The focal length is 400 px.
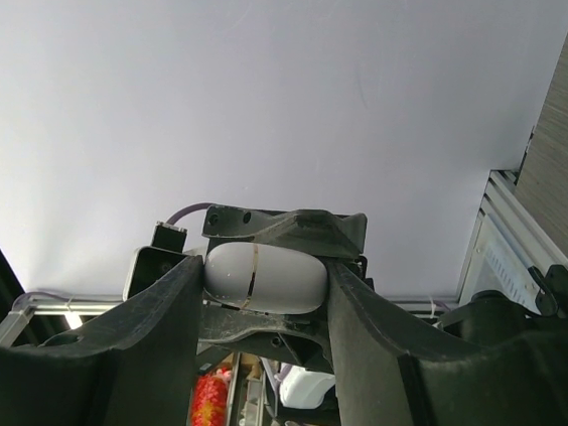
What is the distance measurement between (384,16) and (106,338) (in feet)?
1.828

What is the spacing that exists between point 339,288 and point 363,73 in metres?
0.511

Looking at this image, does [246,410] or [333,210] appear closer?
[333,210]

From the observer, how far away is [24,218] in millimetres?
719

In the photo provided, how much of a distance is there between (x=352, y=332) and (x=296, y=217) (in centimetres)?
7.4

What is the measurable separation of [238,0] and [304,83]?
0.140 meters

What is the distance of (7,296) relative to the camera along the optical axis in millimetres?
2368

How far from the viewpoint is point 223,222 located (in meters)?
0.241

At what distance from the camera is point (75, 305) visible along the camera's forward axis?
2.670 ft

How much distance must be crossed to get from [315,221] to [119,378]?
0.104 metres

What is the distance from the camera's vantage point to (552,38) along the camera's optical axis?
0.530 m

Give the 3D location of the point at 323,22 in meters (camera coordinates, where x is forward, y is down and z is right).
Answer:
(0.530, -0.253, 0.053)

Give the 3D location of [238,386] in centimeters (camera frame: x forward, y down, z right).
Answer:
(372.5, 166.4, -44.0)

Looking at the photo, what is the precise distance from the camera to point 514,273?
573 mm

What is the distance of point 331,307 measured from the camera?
0.126 meters

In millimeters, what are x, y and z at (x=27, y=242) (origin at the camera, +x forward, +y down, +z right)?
(753, 57, -503)

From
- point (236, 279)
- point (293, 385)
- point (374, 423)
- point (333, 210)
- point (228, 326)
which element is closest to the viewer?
point (374, 423)

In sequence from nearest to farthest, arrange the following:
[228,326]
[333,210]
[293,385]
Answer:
[228,326] < [293,385] < [333,210]

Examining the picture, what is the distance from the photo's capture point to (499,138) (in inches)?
24.10

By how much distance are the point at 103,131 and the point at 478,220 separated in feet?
2.116

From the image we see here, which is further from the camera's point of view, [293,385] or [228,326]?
[293,385]

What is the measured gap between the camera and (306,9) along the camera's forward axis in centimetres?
52.2

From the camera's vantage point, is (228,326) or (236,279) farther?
(228,326)
